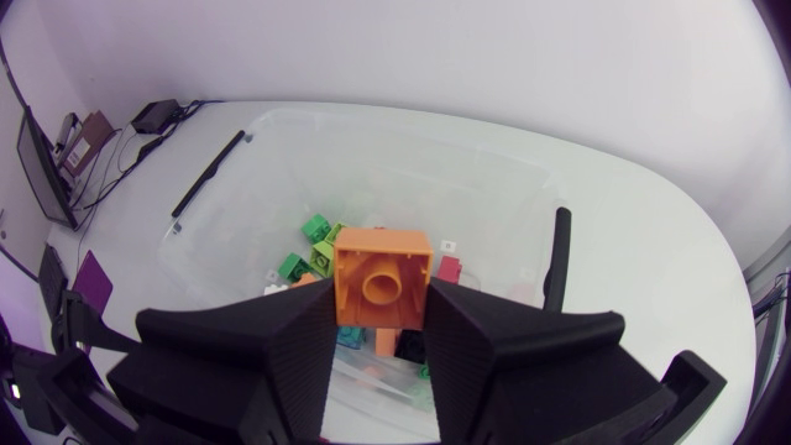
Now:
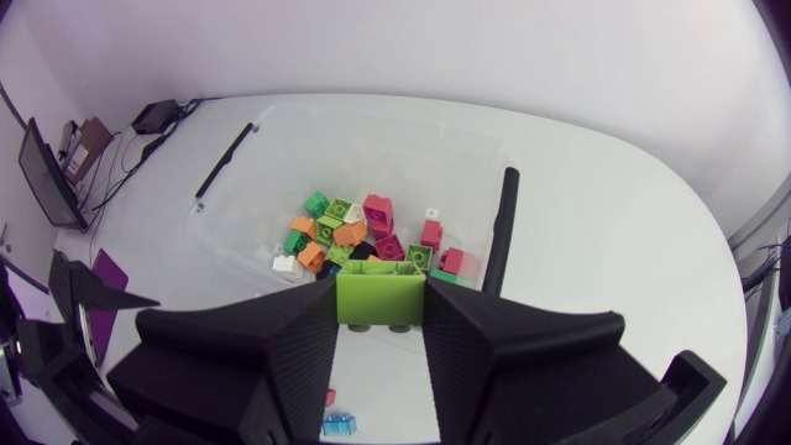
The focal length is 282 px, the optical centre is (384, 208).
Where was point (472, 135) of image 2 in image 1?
[513, 161]
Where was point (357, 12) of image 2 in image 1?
[374, 15]
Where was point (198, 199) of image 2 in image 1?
[174, 219]
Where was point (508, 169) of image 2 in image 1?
[560, 210]
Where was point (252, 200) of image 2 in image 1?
[241, 222]
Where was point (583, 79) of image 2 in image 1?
[613, 101]
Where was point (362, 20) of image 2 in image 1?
[379, 23]
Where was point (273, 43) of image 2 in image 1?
[281, 45]
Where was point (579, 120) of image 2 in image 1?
[604, 145]
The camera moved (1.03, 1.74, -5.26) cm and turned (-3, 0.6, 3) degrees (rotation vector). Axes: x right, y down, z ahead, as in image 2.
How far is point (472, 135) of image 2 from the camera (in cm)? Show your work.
Same point in image 1: (513, 161)
Lens distortion: too large to triangulate
Depth by eye ≈ 24.0 cm
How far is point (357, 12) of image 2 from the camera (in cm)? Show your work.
Same point in image 1: (374, 15)
Lens distortion: too large to triangulate
Depth by eye ≈ 42.7 cm
